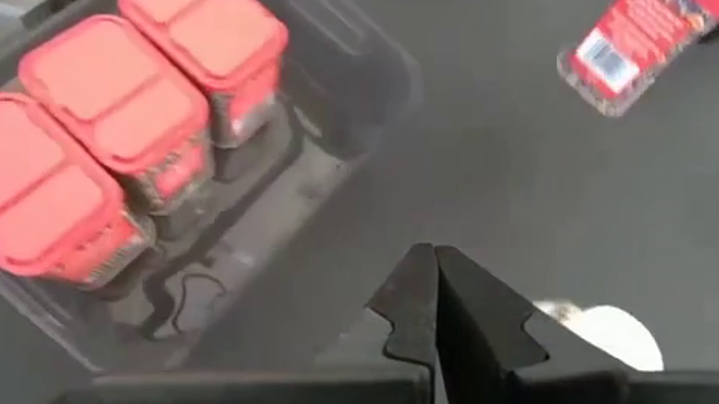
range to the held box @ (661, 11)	21.3 cm.
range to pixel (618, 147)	37.4 cm.
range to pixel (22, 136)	19.5 cm.
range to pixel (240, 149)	30.2 cm.
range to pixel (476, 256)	32.2 cm.
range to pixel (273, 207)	29.8 cm.
